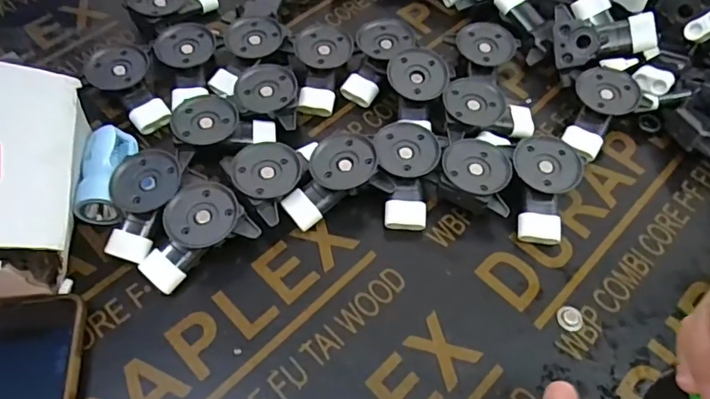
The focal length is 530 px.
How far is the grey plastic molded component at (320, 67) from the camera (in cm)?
39.4
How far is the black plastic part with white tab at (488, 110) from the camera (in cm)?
37.7
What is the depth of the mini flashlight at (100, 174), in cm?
34.1
